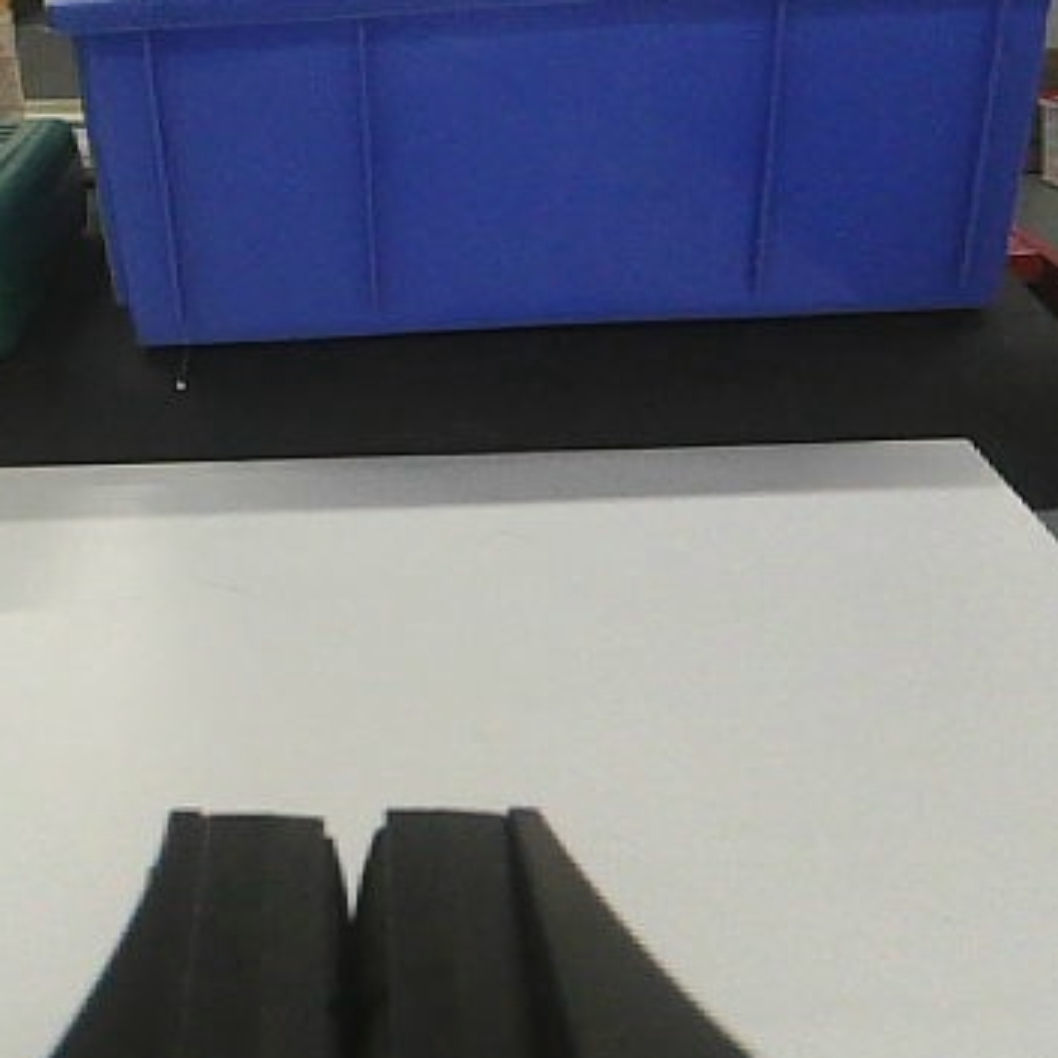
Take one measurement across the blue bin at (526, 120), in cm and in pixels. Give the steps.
Actual size ≈ 44.0 cm
Opposite edges: (94, 141), (1031, 97)
Size in the image = √((1031 − 94)² + (141 − 97)²) = 938 px
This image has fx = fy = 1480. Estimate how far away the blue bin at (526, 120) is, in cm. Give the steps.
Distance from the camera = focal length × actual size / size in the image = 1480 × 44.0 / 938 = 69.4 cm
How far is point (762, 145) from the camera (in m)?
0.704
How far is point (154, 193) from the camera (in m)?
0.727
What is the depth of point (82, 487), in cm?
71.3
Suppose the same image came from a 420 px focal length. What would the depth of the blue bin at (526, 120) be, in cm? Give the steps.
Distance from the camera = focal length × actual size / size in the image = 420 × 44.0 / 938 = 19.7 cm
